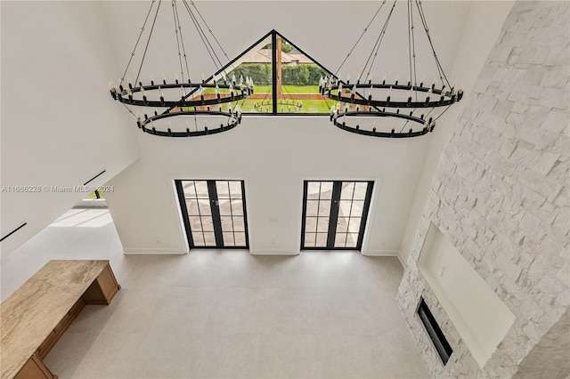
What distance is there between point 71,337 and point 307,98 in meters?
5.86

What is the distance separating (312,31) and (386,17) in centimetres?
114

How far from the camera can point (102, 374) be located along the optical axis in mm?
4207

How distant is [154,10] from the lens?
4.18m

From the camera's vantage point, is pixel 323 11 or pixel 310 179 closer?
pixel 323 11

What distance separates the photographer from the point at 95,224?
786cm

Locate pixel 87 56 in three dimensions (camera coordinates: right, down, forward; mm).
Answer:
(-2875, -1941, 3971)

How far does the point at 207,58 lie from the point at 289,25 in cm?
144

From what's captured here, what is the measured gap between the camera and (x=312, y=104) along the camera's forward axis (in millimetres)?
4980

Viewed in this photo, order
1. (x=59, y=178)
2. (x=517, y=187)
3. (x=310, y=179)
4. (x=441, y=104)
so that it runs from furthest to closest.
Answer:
(x=310, y=179), (x=59, y=178), (x=517, y=187), (x=441, y=104)

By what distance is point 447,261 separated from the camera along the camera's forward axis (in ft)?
13.4

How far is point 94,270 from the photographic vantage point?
497 cm

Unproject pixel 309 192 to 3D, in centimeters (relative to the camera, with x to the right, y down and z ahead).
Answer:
(54, 7, 605)

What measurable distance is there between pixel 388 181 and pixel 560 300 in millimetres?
3450

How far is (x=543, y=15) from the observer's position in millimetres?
2689

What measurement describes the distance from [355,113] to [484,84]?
1768mm

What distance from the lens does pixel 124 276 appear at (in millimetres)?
5961

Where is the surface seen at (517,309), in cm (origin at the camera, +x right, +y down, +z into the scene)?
(238, 123, 279)

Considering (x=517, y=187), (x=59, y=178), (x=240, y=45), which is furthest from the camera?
(x=240, y=45)

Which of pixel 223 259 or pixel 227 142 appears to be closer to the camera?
pixel 227 142

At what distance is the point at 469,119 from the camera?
11.5ft

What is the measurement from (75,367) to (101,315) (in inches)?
36.3

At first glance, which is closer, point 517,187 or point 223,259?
point 517,187
